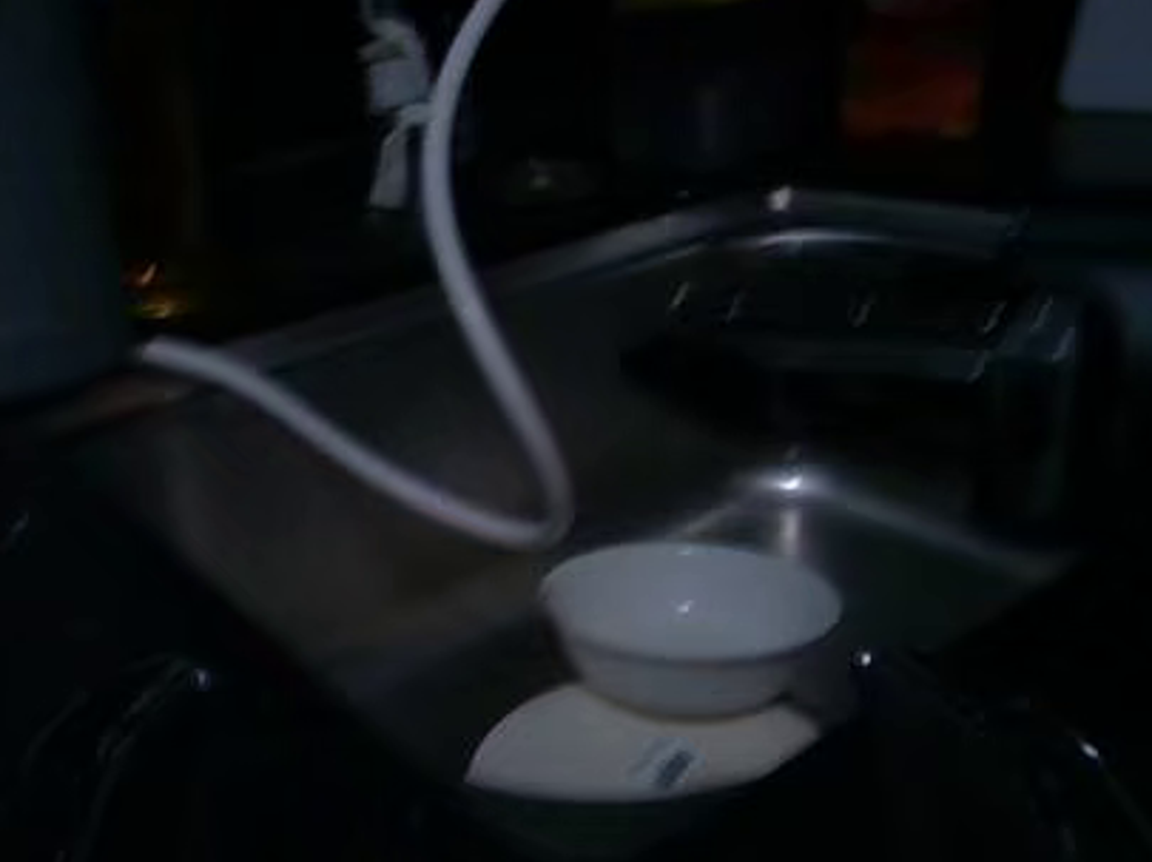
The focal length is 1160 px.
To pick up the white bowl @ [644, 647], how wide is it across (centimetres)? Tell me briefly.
Just about 13.4 cm.
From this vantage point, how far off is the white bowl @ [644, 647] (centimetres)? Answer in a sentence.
Its depth is about 55.0 cm.
